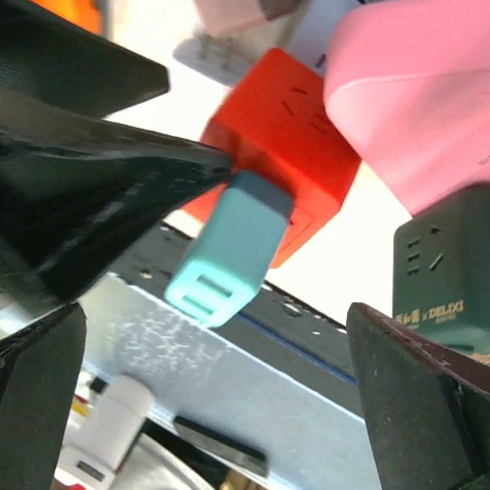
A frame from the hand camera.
Measured from the camera's view, what's the offset of the teal plug at (214, 285) from the dark green cube at (485, 281) in left/right, up/down and forward/back? (Unit: meters) A rough figure will do. Use signs: + is right and down and forward. Format: JSON
Answer: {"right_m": -0.09, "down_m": 0.00, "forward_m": 0.00}
State which way the pink socket must move sideways for it to be horizontally centred in the photo. Format: JSON
Answer: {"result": "left"}
To bring the dark green cube at (485, 281) over to the pink socket, does the robot need to move it down or up in the image? Format: JSON
Answer: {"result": "up"}
Does 0.05m of forward motion undershoot the pink socket, in terms of where the gripper's fingertips end up? Format: JSON
Answer: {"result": false}
